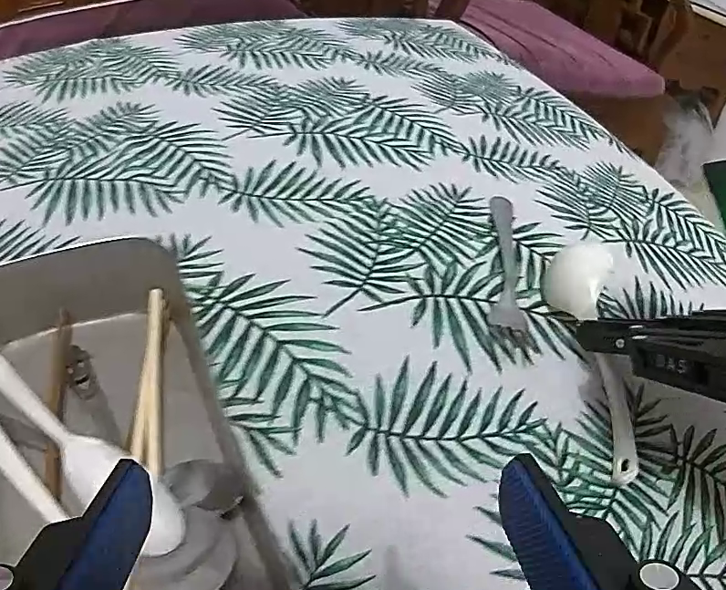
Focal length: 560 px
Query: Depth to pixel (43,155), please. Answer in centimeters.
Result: Looks like 39.8 cm.
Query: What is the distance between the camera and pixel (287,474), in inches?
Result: The depth is 9.8 in.
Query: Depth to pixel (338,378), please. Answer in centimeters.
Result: I'd say 29.1 cm.
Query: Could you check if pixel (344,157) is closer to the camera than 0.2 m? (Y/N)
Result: N
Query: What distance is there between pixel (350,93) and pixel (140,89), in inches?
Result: roughly 8.2 in
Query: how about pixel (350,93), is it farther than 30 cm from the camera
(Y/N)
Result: Y
